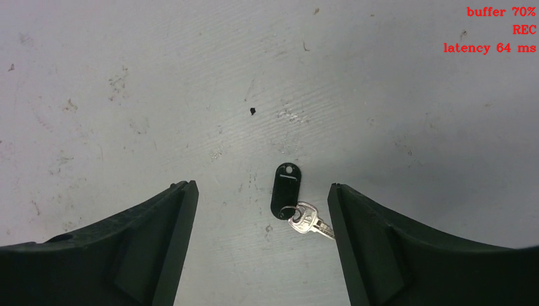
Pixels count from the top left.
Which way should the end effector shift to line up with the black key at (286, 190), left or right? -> Right, as far as I can tell.
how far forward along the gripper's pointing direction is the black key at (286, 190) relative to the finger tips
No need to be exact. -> It's 44 millimeters.
